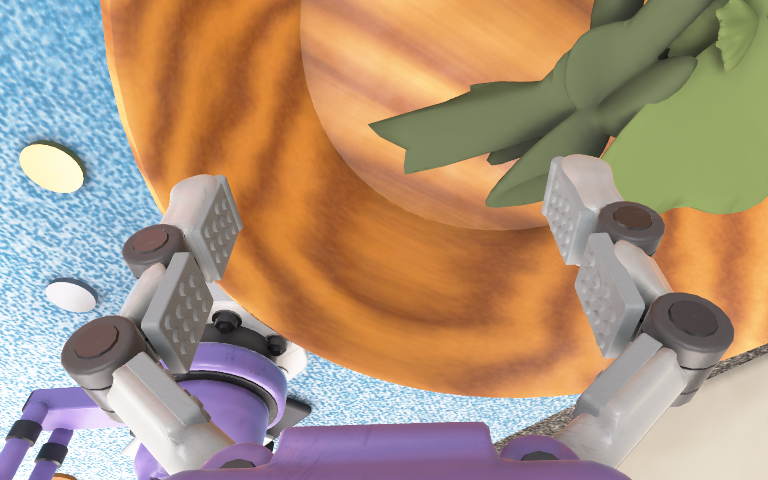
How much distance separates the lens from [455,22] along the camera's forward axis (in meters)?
0.296

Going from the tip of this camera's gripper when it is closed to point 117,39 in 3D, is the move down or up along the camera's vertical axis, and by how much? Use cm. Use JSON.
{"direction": "up", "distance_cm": 6.2}

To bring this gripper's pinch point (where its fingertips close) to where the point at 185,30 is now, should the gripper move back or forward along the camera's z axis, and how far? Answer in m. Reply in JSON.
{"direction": "forward", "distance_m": 0.090}

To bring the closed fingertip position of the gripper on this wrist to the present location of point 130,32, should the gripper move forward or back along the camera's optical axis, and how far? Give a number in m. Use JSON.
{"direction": "forward", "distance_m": 0.056}

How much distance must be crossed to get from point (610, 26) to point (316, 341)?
0.239 metres

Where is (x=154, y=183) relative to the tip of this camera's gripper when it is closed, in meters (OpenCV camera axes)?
(-0.108, -0.013, 0.098)

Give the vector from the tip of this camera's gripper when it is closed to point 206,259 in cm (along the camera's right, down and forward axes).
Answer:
(-4.3, 1.8, -1.4)

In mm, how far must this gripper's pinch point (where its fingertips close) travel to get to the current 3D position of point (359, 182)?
244

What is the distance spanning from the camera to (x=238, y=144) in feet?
0.929

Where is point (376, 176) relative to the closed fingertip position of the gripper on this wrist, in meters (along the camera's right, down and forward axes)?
(-0.007, -0.035, 0.241)

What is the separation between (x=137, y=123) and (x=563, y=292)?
1.044 feet

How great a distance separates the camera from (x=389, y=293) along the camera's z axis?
1.216ft

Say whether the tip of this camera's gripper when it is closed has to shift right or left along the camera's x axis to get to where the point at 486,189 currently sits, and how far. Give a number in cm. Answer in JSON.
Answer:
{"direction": "right", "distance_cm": 7.8}

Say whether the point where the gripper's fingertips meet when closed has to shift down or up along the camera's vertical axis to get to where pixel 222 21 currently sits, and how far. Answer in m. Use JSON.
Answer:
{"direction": "up", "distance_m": 0.095}

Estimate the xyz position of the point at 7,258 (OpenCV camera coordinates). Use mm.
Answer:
(-340, 17, 443)

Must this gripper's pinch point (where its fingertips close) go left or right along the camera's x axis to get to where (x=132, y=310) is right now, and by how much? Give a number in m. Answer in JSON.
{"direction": "left", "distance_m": 0.050}

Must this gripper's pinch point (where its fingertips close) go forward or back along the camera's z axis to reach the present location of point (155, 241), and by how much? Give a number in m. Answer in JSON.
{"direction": "back", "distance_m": 0.024}

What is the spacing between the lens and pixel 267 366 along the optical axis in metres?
0.414

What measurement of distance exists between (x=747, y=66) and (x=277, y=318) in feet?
0.884

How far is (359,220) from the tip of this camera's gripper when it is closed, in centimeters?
23.8
